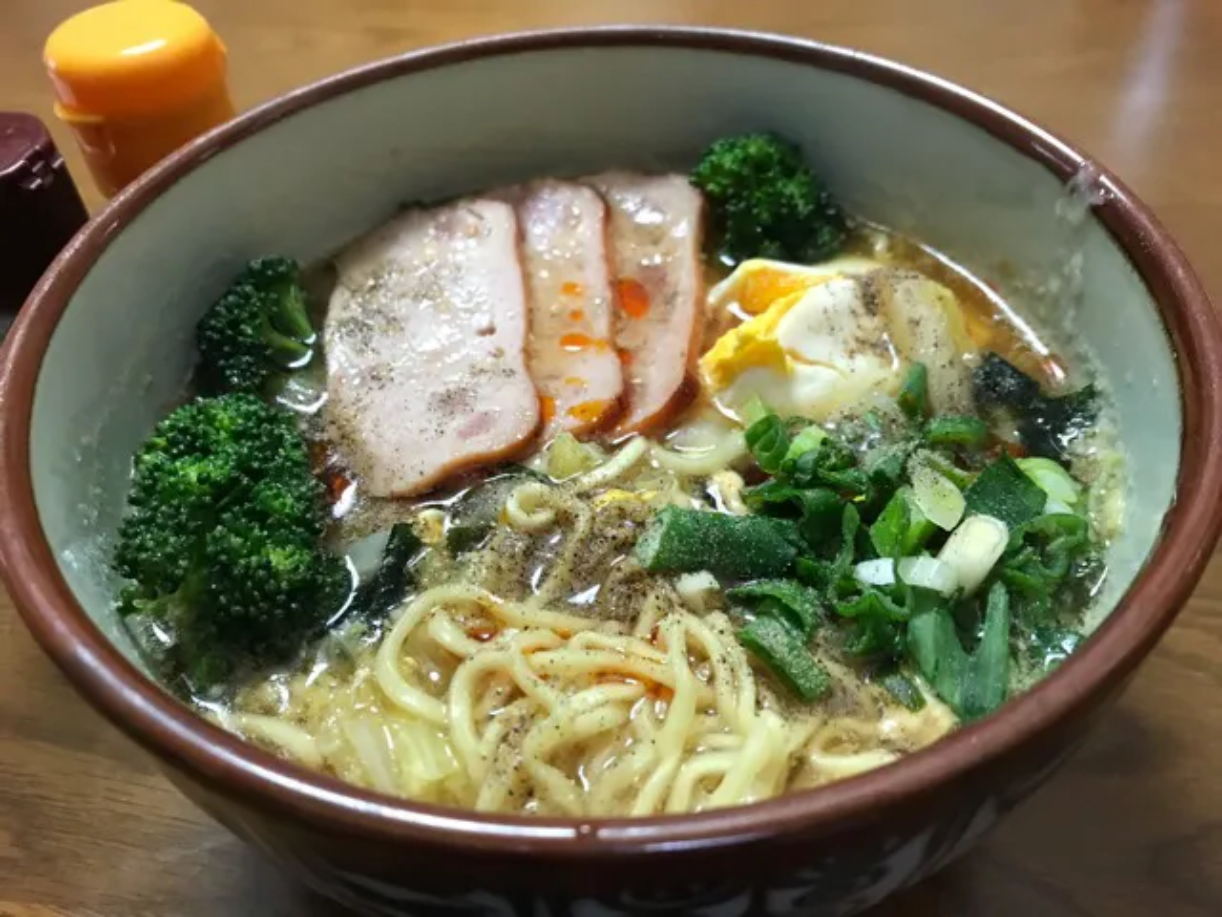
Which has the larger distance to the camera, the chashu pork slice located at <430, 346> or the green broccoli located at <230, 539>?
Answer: The more distant is the chashu pork slice.
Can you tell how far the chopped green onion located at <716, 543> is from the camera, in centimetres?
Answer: Estimated at 29.9 centimetres.
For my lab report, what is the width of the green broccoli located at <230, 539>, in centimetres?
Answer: Around 4.3 centimetres across.
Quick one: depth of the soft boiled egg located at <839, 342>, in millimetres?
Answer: The soft boiled egg located at <839, 342> sits about 334 millimetres away.
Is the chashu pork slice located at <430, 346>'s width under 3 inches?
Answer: yes
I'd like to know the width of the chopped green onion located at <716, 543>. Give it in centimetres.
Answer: It's about 1.0 centimetres across.
